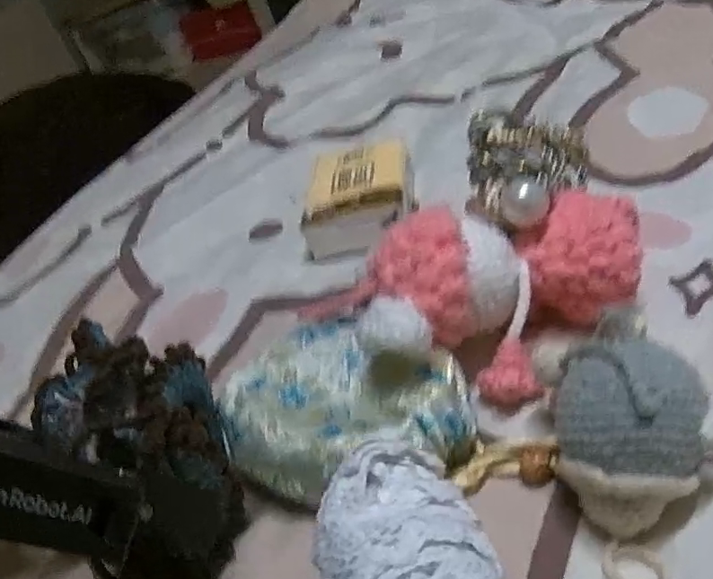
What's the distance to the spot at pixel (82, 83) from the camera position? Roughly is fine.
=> About 121 cm from the camera.
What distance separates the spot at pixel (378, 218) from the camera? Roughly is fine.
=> Roughly 33 cm from the viewpoint.
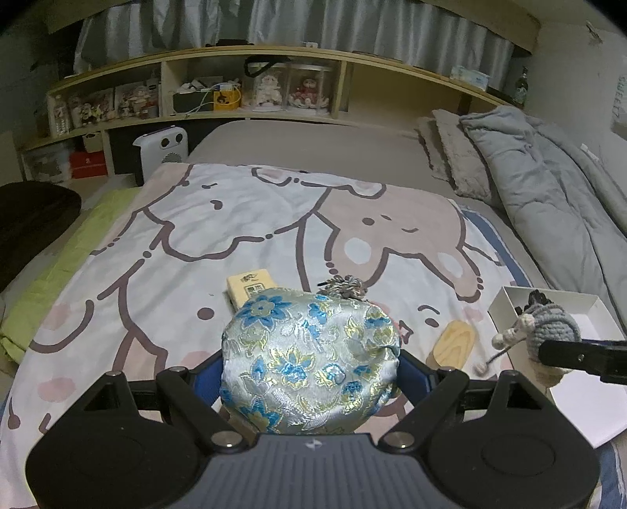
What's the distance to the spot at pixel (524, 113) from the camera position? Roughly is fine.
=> About 77 cm from the camera.
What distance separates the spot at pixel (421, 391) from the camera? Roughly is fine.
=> Roughly 11 cm from the viewpoint.
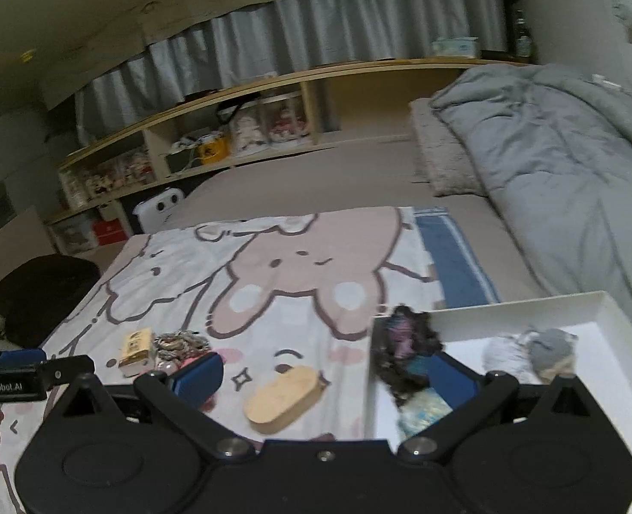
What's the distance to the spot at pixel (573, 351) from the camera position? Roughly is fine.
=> About 23 cm from the camera.
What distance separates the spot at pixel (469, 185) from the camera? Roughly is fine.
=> Roughly 71 cm from the viewpoint.
